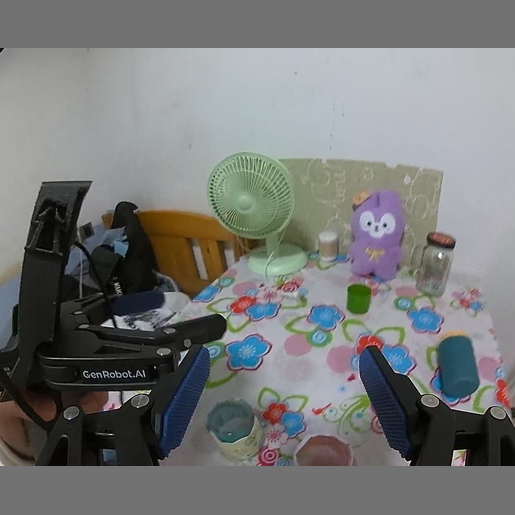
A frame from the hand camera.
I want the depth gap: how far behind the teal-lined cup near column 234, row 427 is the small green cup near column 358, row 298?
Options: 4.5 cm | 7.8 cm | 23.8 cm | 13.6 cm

23.8 cm

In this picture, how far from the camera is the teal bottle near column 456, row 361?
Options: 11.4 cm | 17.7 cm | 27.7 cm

27.7 cm

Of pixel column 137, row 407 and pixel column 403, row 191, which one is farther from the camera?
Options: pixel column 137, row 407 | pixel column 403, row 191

pixel column 403, row 191

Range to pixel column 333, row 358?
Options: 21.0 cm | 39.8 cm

39.8 cm

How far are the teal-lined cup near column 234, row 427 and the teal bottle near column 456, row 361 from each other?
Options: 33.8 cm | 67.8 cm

33.8 cm

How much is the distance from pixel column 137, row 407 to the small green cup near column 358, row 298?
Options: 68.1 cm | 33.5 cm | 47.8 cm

47.8 cm

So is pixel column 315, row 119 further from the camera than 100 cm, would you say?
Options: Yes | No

No

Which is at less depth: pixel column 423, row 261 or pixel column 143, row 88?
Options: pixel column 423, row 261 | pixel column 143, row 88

pixel column 423, row 261

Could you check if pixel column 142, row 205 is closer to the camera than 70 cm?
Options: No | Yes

No

